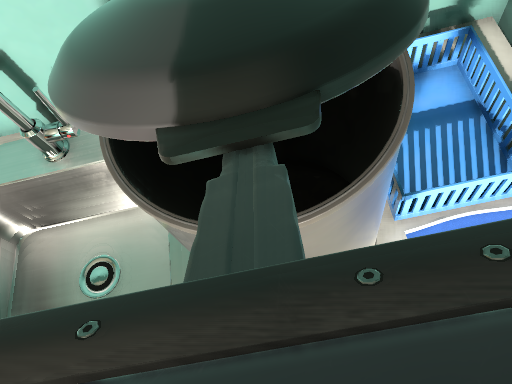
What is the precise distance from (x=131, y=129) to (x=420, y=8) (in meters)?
0.161

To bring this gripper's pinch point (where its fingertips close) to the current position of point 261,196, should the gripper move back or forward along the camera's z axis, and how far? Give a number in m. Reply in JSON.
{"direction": "back", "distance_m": 0.060}

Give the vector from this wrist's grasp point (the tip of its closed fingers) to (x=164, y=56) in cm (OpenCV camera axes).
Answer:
(-4.3, -5.2, 0.9)

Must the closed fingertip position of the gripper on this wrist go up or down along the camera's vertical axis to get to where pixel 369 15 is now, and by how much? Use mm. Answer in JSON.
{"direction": "up", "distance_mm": 71}

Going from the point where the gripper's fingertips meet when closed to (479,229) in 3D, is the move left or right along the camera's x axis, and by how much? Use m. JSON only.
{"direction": "right", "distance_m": 0.041}

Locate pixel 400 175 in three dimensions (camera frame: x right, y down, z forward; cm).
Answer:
(22.5, -2.6, 62.8)

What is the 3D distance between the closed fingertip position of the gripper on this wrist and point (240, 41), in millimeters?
57

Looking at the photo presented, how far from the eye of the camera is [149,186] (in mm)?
386

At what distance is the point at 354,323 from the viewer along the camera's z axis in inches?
2.35

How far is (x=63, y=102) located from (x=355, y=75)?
156 mm

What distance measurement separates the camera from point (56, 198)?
828 millimetres

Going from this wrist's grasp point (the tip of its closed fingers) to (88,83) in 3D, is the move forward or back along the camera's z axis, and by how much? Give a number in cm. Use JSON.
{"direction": "forward", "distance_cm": 2.3}

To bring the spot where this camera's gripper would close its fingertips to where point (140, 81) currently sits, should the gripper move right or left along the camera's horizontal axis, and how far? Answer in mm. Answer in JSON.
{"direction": "left", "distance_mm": 53}

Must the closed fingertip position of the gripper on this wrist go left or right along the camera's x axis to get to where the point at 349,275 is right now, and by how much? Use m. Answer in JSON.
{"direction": "right", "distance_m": 0.017}

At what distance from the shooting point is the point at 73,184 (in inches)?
31.34

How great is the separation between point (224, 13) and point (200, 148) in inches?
3.14

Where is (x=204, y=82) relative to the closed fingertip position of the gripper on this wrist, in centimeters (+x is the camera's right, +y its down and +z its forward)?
(-2.2, -3.6, -0.3)

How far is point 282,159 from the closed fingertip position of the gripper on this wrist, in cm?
46.1

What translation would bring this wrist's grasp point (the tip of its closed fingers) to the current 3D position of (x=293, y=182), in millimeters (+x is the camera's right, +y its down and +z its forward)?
(60, -2, 445)

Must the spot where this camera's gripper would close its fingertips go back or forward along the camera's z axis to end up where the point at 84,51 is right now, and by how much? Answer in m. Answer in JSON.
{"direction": "forward", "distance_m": 0.042}
